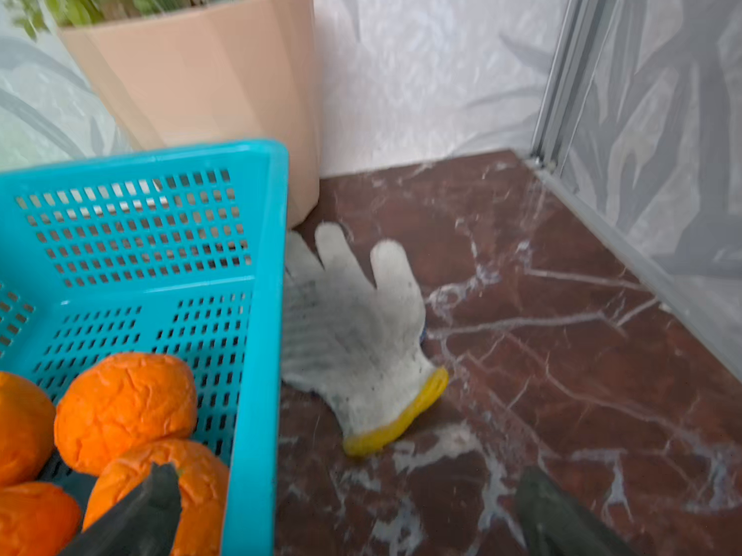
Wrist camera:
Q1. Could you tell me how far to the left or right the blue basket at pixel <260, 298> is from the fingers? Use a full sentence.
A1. Taken left-right from the claw, the blue basket at pixel <260, 298> is located 3.6 cm left.

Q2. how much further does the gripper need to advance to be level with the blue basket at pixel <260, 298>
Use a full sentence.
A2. The blue basket at pixel <260, 298> lies ahead of the gripper tips, along the gripper axis, by 6.0 cm.

